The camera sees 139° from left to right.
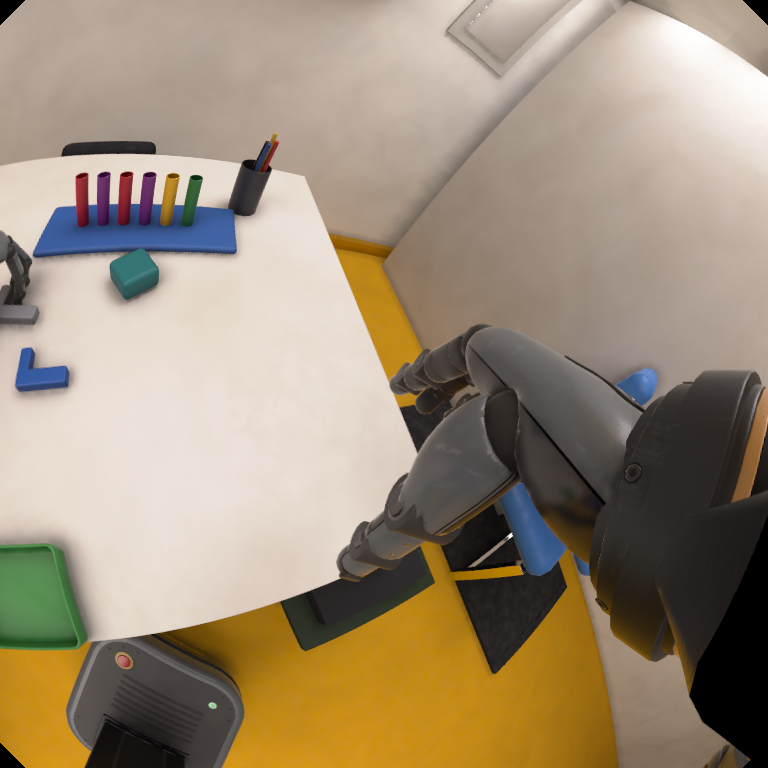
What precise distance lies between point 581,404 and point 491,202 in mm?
1695

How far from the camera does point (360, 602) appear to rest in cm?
51.4

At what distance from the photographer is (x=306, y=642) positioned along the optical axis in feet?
1.500

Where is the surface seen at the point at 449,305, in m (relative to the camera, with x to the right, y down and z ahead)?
(0.360, -0.431, 1.680)

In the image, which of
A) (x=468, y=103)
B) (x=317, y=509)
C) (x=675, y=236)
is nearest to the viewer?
(x=317, y=509)

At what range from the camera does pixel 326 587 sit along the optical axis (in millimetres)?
500

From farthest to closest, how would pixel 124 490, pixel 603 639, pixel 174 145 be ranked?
pixel 603 639, pixel 174 145, pixel 124 490

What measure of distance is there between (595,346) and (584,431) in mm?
1327

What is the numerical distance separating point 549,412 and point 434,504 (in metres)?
0.046

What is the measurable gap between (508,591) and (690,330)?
144.4 cm

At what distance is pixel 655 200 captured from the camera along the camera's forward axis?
30.11 inches

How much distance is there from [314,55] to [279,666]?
230.4cm

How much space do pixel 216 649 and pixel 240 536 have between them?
838 millimetres

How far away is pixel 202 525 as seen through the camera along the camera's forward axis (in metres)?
0.262

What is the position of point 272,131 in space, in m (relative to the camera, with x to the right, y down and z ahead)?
(-0.521, -1.181, 1.086)

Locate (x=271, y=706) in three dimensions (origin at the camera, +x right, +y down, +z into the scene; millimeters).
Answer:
(-365, 1047, 595)

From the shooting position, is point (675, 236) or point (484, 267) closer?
point (675, 236)

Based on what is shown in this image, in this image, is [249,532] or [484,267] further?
[484,267]

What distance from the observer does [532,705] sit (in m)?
0.970

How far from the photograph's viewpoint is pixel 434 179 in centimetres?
169.1

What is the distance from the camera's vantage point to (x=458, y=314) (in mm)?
1638

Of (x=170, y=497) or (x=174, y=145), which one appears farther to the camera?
(x=174, y=145)

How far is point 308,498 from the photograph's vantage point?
0.342m
